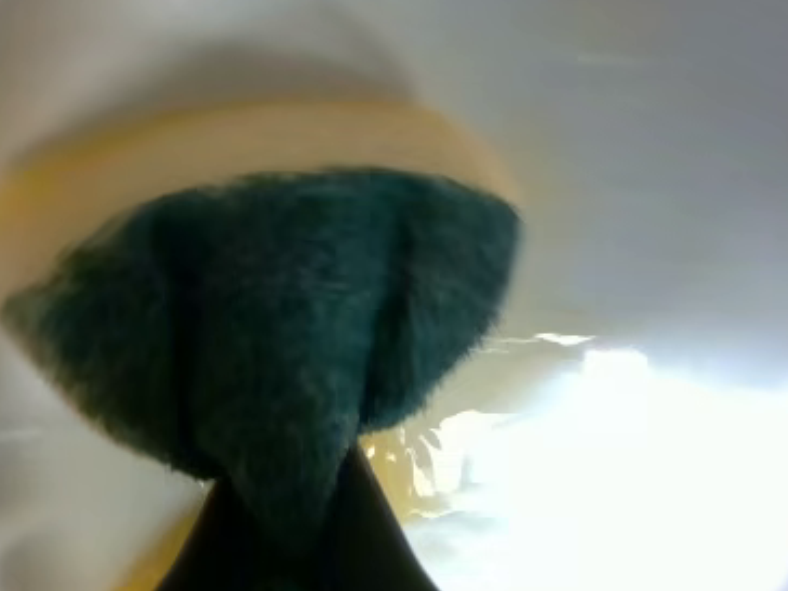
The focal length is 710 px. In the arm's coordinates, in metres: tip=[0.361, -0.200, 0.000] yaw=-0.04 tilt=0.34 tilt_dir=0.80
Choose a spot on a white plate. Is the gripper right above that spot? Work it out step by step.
White plate: at (683, 1)
Where the gripper would land: (284, 434)
Offset right in the image ≈ 0.056 m
Offset up in the image ≈ 0.063 m
Image right, in the arm's axes = (cos(yaw), sin(yaw)) = (cos(-0.04), sin(-0.04)) = (0.999, -0.040)
Image up, in the arm's axes = (-sin(yaw), cos(yaw)) = (0.040, 0.999)
Move = offset right · image right + offset up · image up = 0.056 · (0.999, -0.040) + 0.063 · (0.040, 0.999) = (0.058, 0.061) m
New position = tip + move = (0.361, -0.200) + (0.058, 0.061) = (0.419, -0.139) m
Distance to move = √(0.058² + 0.061²) = 0.084 m
Lined up (within 0.02 m)? 0.084 ≥ 0.02, so no
